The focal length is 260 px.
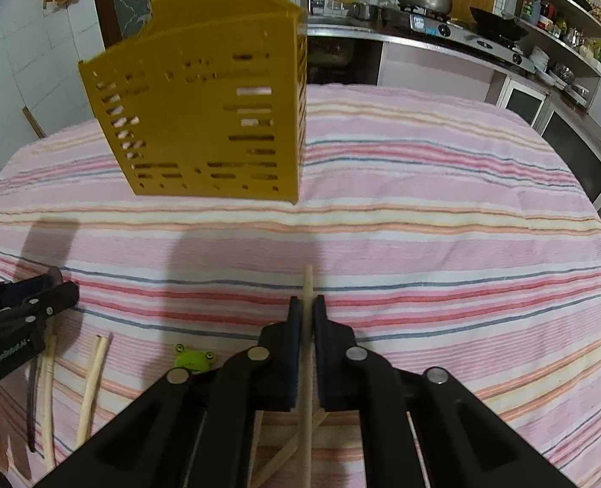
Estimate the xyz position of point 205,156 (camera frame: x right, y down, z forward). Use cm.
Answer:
(-7.0, -6.3, 17.6)

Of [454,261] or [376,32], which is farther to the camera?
[376,32]

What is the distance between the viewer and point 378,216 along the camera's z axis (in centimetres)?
18.6

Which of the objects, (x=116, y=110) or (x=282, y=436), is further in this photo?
(x=116, y=110)

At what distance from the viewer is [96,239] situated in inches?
7.06

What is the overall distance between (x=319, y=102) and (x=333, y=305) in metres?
0.24

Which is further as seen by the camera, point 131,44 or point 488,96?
point 488,96

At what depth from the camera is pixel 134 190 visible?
205 mm

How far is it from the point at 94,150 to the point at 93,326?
0.25 metres

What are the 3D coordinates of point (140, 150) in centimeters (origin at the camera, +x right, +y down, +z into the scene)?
(-13.0, -7.4, 17.4)

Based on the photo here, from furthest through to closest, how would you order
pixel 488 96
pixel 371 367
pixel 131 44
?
1. pixel 488 96
2. pixel 131 44
3. pixel 371 367

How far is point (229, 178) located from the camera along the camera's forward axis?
7.54 inches

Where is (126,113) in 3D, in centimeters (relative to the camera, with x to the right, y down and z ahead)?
(-12.8, -9.4, 14.3)

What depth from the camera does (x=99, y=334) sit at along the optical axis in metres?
0.14

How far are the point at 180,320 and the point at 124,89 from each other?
0.16 meters

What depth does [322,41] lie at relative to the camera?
72.1 cm

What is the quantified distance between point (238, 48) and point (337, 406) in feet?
0.54

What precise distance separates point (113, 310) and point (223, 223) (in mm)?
105

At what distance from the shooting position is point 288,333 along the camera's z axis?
0.296 feet

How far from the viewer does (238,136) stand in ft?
0.53

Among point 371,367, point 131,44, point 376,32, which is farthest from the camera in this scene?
point 376,32

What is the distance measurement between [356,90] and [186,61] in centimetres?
25.0

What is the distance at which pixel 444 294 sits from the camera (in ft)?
0.49
